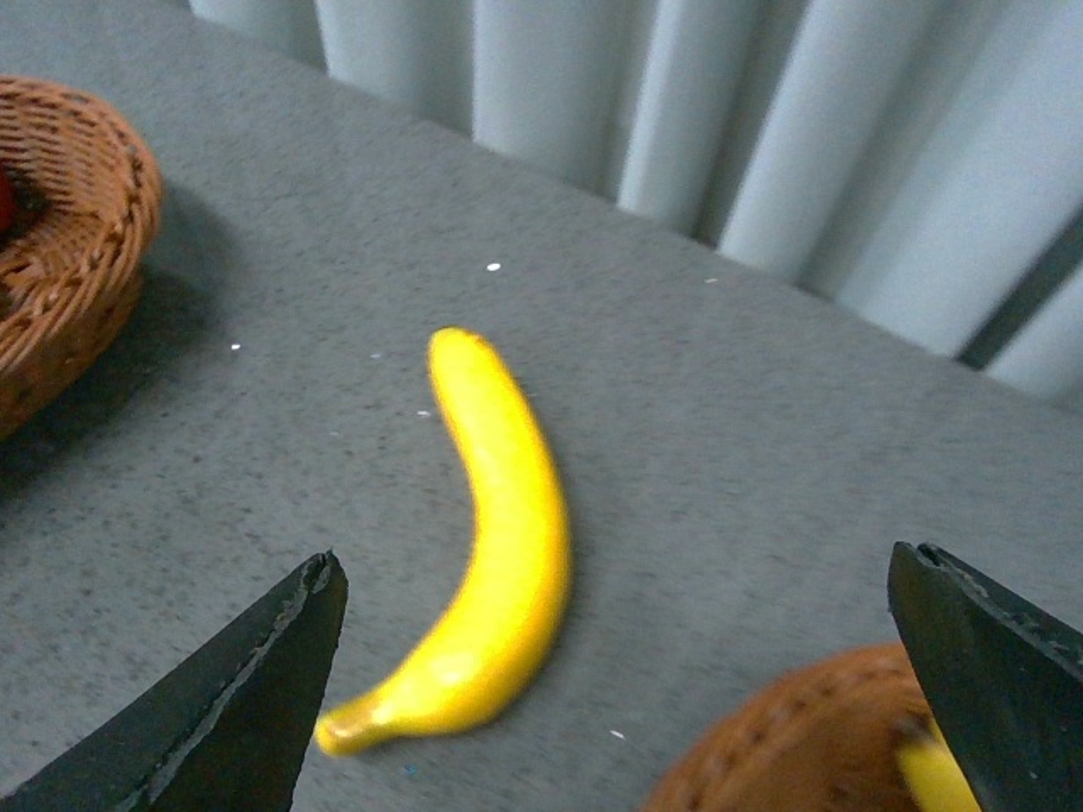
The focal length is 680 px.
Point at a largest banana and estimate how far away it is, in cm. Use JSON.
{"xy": [494, 633], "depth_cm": 23.4}
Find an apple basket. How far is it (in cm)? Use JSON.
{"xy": [46, 300], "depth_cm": 28.0}
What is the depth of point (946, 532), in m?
0.310
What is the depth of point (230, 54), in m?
0.541
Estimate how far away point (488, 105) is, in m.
0.455
